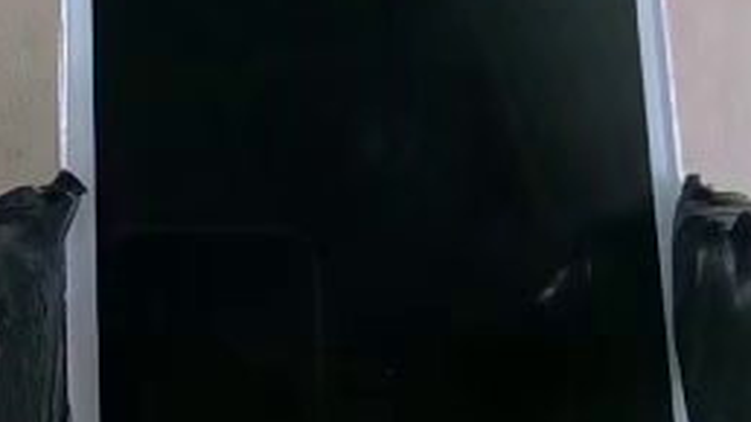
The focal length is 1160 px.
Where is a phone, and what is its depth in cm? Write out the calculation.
Location: (368, 120)
Endpoints: (58, 127), (672, 107)
Span in the image = √((672 - 58)² + (127 - 107)²) = 614 px
True span ≈ 5.4 cm
Distance = focal length · true span / span in the image = 1160 · 5.4 / 614 = 10.2 cm
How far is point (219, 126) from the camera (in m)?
0.099
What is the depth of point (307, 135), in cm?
9.9
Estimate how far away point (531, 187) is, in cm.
10.0
